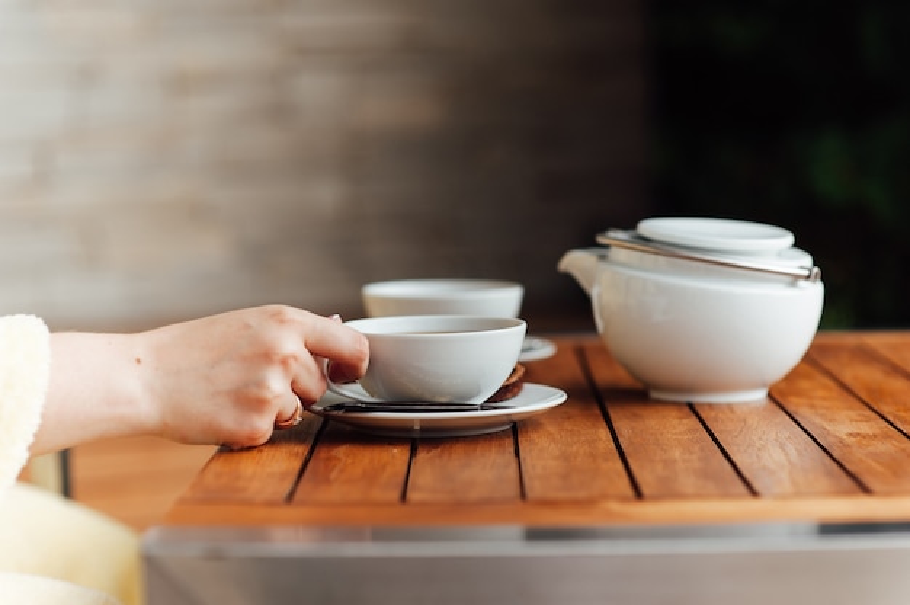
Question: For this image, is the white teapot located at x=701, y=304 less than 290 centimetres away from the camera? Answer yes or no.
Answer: Yes.

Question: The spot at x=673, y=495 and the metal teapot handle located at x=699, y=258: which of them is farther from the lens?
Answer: metal teapot handle located at x=699, y=258

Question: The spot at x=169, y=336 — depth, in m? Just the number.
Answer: 1.10

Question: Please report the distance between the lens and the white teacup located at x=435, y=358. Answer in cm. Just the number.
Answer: 113

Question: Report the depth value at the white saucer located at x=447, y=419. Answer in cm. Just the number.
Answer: 111

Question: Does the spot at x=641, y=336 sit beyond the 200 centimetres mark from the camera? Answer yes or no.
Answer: No.

